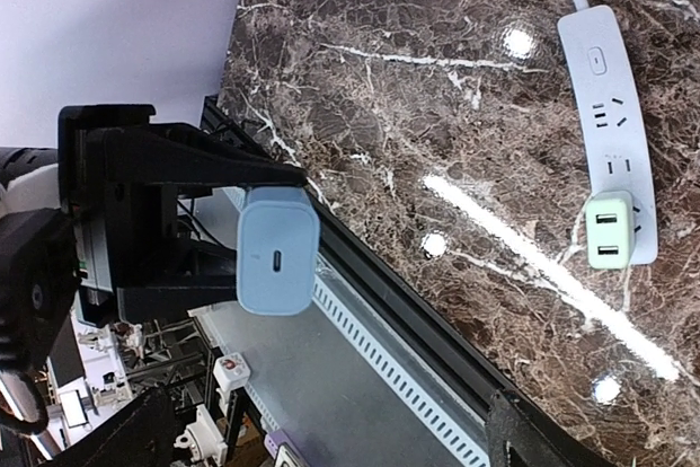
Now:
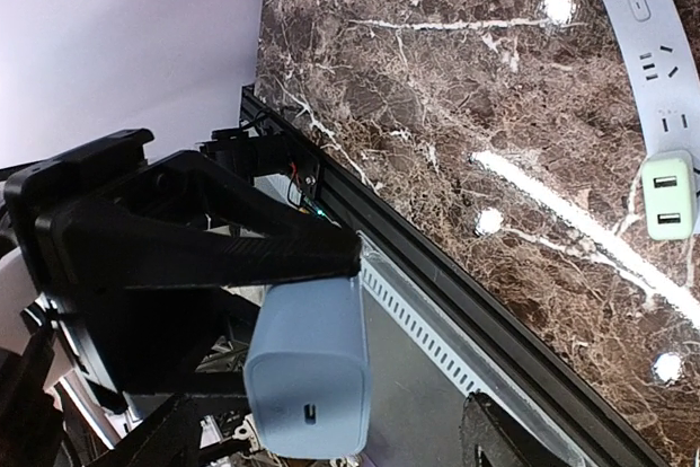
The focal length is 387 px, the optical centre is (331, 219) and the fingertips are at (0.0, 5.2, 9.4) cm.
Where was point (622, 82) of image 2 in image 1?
[574, 127]
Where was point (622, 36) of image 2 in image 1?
[579, 86]
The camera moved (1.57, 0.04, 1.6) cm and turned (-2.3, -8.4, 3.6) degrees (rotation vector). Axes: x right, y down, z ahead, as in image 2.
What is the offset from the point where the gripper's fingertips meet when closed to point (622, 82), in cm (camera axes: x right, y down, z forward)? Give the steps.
Same point in image 1: (574, 127)
Lens distortion: too large to triangulate
Depth: about 19.5 cm
Right of the camera: about 19.4 cm
Down from the camera: about -9.0 cm
From the fingertips = (right, down, depth) - fingertips = (19.4, -9.0, 19.5) - (0.0, 5.2, 9.4) = (19.4, -14.2, 10.1) cm
If I closed now, would that point be between the fingertips? no
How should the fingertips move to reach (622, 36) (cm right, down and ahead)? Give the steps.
Same point in image 1: (579, 86)
Lens distortion: too large to triangulate
Depth: about 16.6 cm
Right of the camera: about 17.3 cm
Down from the camera: about -10.8 cm
From the fingertips = (right, down, depth) - fingertips = (17.3, -10.8, 16.6) - (0.0, 5.2, 9.4) = (17.3, -16.0, 7.2) cm
If I closed now, would that point be between the fingertips? no
